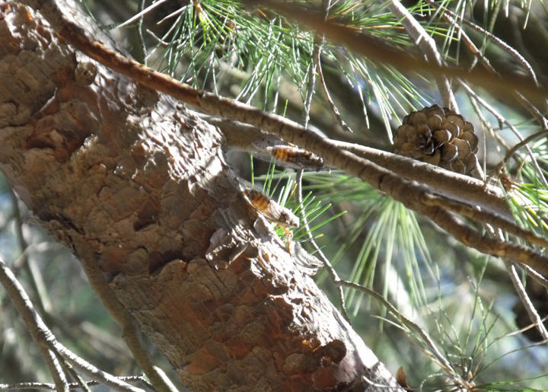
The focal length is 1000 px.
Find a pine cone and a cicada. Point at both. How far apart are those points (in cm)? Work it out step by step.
Pine cone: pixel (438, 139), depth ≈ 62.2 cm
Cicada: pixel (273, 211), depth ≈ 55.1 cm
Gap in the image plane ≈ 11.1 cm
Depth gap = 62.2 − 55.1 = 7.1 cm
Total distance = √(gap in the image plane² + depth gap²) = √(11.1² + 7.1²) = 13.2 cm
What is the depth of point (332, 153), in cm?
42.2
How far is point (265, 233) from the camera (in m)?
0.547
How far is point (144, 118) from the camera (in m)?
0.530
